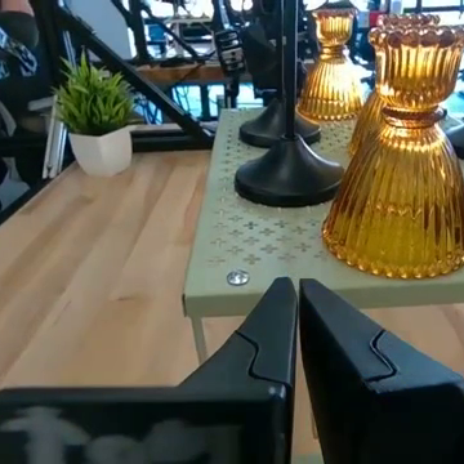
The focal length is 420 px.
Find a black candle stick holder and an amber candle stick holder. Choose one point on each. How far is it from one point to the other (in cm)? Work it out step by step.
Black candle stick holder: at (288, 179), depth ≈ 23.6 cm
Amber candle stick holder: at (397, 232), depth ≈ 17.1 cm
Difference across the image ≈ 5.0 cm
Depth difference = 23.6 - 17.1 = 6.5 cm
Total distance = sqrt(difference across the image^2 + depth difference^2) = sqrt(5.0^2 + 6.5^2) = 8.2 cm
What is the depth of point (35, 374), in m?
0.31
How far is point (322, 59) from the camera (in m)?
0.40
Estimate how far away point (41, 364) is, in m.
0.32
